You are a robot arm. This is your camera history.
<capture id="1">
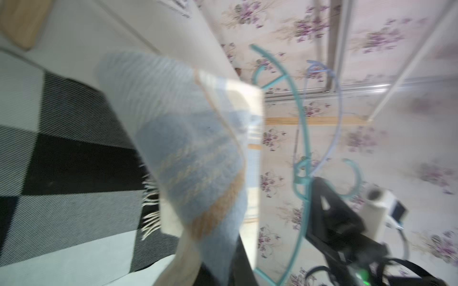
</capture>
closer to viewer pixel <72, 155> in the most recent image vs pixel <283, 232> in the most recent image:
pixel <72, 155> in the most recent image
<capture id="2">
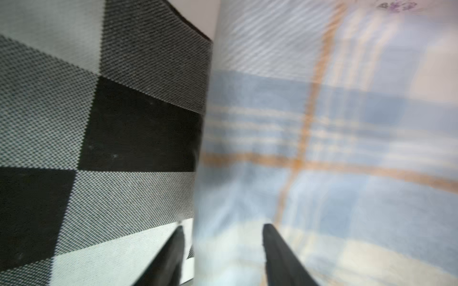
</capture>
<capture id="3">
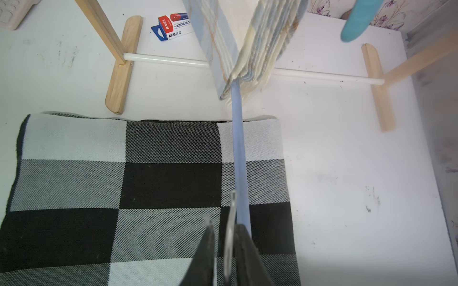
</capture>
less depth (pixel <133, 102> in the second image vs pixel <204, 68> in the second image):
pixel <133, 102> in the second image
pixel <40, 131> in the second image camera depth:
108 millimeters
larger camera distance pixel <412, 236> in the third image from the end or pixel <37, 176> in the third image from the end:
pixel <412, 236> in the third image from the end
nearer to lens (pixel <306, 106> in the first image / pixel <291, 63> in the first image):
pixel <291, 63> in the first image
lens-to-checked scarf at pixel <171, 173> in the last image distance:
287 millimeters
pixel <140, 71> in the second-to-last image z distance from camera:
140 millimeters
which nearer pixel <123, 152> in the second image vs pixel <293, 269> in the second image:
pixel <293, 269> in the second image
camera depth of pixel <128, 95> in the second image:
139 millimeters
